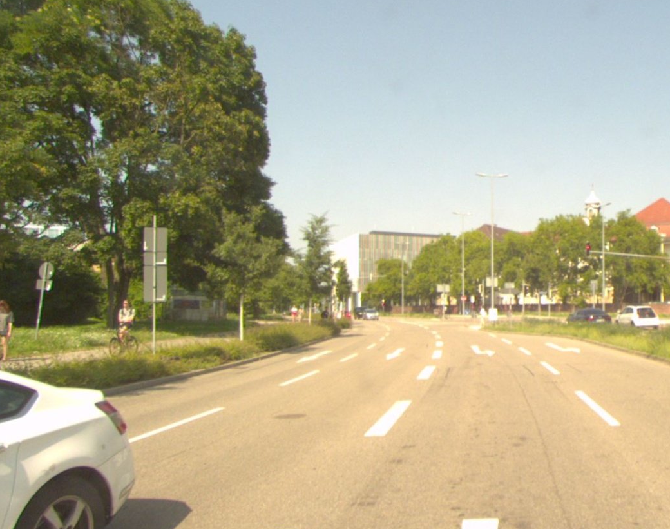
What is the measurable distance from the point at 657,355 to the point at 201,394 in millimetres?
11067

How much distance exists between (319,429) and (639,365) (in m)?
9.54

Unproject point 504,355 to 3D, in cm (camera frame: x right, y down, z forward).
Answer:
(576, 308, 1910)

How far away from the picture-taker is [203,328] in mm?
38667

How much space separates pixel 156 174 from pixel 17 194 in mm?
20281

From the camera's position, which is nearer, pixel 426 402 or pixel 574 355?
pixel 426 402

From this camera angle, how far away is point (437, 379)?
44.4 ft

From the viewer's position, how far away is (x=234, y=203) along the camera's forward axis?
3631cm

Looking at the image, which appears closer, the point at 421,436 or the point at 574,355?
the point at 421,436

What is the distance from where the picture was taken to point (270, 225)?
36.1 m

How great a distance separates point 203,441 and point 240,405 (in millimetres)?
3119

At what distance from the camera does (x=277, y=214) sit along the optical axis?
123 feet

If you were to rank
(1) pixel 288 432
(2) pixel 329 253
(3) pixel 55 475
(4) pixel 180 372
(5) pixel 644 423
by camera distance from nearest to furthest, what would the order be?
(3) pixel 55 475, (5) pixel 644 423, (1) pixel 288 432, (4) pixel 180 372, (2) pixel 329 253

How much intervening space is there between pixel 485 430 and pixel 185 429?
4503 mm

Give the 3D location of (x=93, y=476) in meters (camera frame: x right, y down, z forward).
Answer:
(-1.37, 1.30, 4.00)

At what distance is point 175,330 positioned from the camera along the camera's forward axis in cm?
3670

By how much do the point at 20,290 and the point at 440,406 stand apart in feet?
120

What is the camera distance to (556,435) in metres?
6.87

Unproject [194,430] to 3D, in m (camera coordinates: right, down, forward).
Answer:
(-1.90, 2.46, 9.34)

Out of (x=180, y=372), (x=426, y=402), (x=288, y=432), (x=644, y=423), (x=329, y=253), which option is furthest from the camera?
(x=329, y=253)

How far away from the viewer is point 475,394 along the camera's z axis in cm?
1066

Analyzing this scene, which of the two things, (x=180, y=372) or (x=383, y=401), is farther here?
(x=180, y=372)

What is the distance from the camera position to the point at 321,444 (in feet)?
25.1
